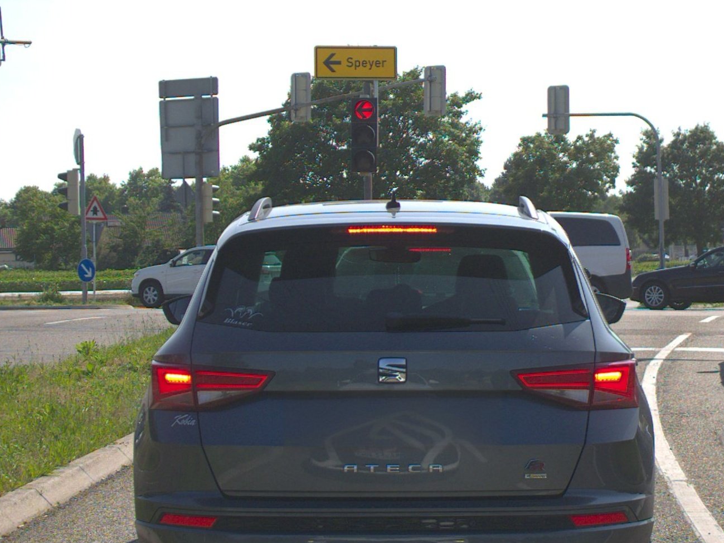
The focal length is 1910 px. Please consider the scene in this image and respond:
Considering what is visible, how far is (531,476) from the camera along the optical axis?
6008 millimetres

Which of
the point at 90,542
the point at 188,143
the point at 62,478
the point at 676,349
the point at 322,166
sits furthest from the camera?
the point at 322,166

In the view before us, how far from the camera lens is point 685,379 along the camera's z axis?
18.6 m

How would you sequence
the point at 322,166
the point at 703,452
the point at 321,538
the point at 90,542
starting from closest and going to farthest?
1. the point at 321,538
2. the point at 90,542
3. the point at 703,452
4. the point at 322,166

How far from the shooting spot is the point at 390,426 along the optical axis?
6.04 m

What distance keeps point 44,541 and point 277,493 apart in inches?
134

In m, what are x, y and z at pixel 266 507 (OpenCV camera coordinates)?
(-0.31, 0.74, 6.09)

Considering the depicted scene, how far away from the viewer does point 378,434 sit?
19.7 ft

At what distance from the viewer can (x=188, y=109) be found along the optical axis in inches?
2168

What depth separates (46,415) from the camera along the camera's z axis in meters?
13.5

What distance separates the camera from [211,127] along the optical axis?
54.7 metres

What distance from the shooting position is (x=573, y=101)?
5302 cm

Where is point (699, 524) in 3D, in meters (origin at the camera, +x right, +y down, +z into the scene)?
(1.70, 1.26, 9.59)

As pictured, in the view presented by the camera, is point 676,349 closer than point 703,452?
No

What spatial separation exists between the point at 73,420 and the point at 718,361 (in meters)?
10.2

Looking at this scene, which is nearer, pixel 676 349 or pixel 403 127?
pixel 676 349

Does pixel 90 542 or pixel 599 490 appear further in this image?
pixel 90 542

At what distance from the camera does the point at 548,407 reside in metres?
6.08

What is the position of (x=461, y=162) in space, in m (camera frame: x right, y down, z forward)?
(3.65, -3.94, 69.68)

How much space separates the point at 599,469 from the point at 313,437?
962 mm

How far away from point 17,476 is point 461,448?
4711 millimetres

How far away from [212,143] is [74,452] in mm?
43452

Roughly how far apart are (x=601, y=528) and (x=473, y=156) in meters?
63.9
